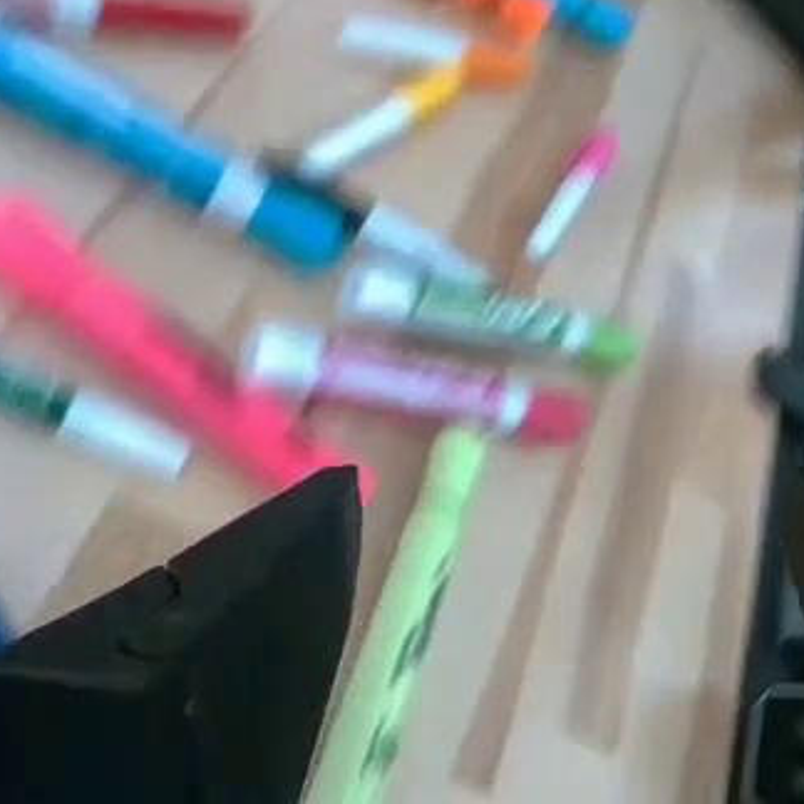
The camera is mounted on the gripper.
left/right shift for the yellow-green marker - 37 millimetres to the left
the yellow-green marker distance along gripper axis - 87 millimetres
